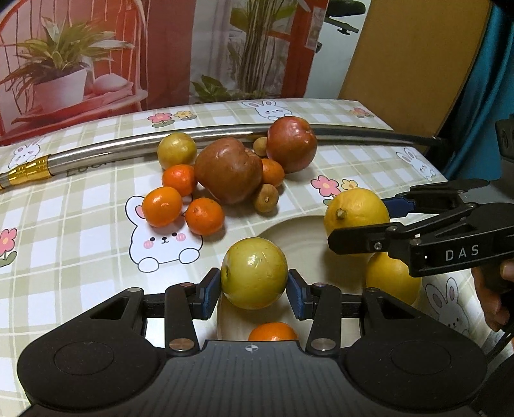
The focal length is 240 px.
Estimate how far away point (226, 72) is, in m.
0.581
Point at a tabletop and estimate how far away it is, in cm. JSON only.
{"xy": [64, 231], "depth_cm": 19.6}
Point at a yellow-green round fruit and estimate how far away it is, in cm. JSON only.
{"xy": [253, 276], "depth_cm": 11.7}
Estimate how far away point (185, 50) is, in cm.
48.1
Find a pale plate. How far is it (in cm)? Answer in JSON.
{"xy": [298, 237], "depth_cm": 21.8}
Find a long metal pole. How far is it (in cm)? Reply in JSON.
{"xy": [135, 141], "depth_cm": 26.7}
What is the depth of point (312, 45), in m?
0.609
